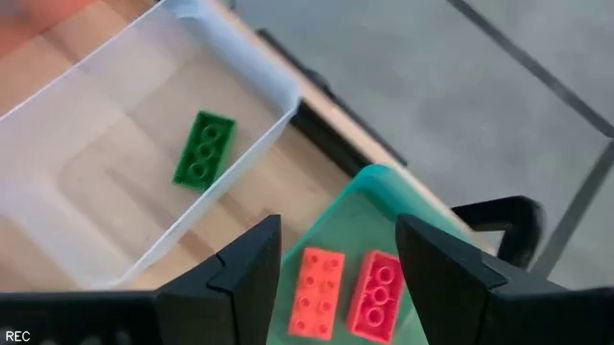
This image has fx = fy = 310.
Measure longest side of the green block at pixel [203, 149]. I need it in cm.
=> 6.4
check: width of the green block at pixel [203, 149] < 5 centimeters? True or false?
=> true
